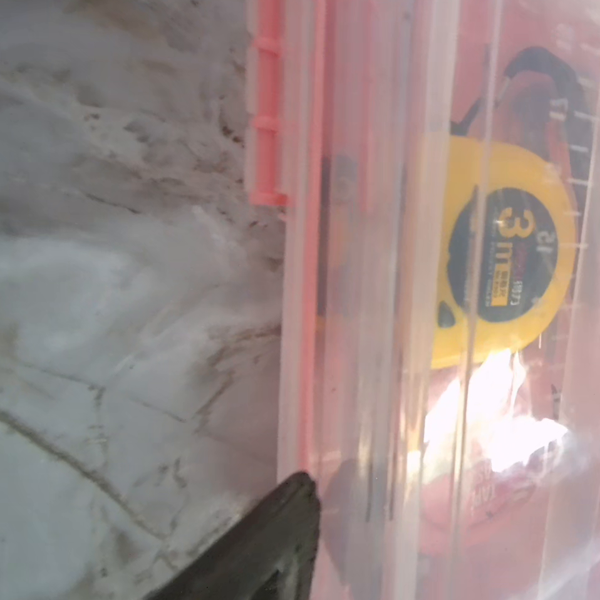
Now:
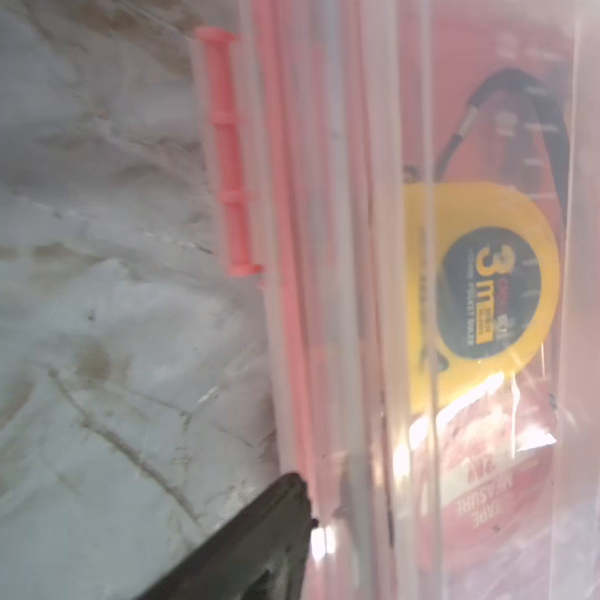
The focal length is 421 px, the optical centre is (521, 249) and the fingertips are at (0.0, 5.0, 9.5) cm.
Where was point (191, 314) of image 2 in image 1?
[87, 272]
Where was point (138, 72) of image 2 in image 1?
out of view
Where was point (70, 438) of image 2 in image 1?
out of view
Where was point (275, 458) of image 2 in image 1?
[220, 432]
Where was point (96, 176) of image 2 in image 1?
out of view
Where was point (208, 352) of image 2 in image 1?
[115, 316]
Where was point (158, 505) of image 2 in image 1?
[75, 491]
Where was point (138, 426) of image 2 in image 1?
[36, 403]
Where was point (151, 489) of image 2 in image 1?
[64, 474]
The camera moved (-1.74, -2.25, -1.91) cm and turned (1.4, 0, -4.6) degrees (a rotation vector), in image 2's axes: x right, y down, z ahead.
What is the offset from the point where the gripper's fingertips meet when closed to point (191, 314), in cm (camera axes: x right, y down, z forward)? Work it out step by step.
Same point in image 1: (87, 272)
Lens distortion: small
With the camera's turn undone = (87, 272) rotated by (-1.4, 0, 4.6) degrees = (86, 247)
Parallax in x = 86 - 191 = -105 px
Pixels from centre = 86 - 521 = -435 px
Depth = (focal length * move right - pixels from centre * move ahead) / parallax = (421 * (-1.74) - (-435) * (-1.91)) / (-105) = (-732.54 - 830.85) / (-105) = -1563.39 / (-105) = 14.9 cm
Right of the camera ≈ -11.7 cm
Down from the camera ≈ 2.1 cm
Offset = (right, down, depth) - fingertips = (-11.7, 2.1, 14.9) - (0.0, 5.0, 9.5) = (-11.7, -2.9, 5.4) cm
Between the fingers? no
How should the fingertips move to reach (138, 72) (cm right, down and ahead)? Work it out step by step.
Same point in image 1: out of view, so can't triangulate
Depth by eye ≈ 13.3 cm
Right of the camera ≈ -12.1 cm
Down from the camera ≈ -5.3 cm
Offset = (right, down, depth) - fingertips = (-12.1, -5.3, 13.3) - (0.0, 5.0, 9.5) = (-12.1, -10.3, 3.8) cm
Between the fingers? no
